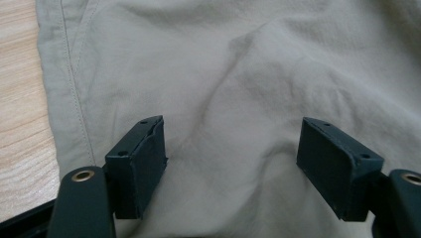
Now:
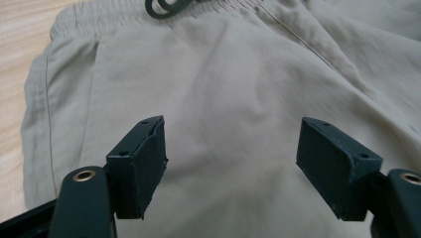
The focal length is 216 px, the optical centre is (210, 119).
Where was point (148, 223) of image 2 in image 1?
out of view
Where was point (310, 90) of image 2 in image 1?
[408, 92]
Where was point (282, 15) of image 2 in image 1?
out of view
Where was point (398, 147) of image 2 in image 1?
out of view
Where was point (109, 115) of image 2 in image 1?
[159, 110]
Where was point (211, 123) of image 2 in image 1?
[293, 128]
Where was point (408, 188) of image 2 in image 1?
on the gripper
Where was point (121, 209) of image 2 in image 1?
on the gripper
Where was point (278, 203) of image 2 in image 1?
out of view
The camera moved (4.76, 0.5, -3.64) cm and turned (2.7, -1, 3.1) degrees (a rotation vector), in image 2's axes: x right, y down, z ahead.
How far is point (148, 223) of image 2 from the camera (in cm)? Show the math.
In image 1: out of view, so can't triangulate
Depth by eye ≈ 10.9 cm
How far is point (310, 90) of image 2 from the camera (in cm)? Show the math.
In image 1: (408, 92)
Lens distortion: small
Corrected for the turn = (408, 92) rotated by (-2.7, 1, -3.1) degrees = (412, 91)
Shift in x = 412 - 310 = 102 px
Pixels from centre = 412 - 210 = 202 px
Depth = (focal length · move right - pixels from centre · move ahead) / shift = (216 · 4.76 - 202 · (-3.64)) / 102 = (1028.16 - (-735.28)) / 102 = 1763.44 / 102 = 17.3 cm
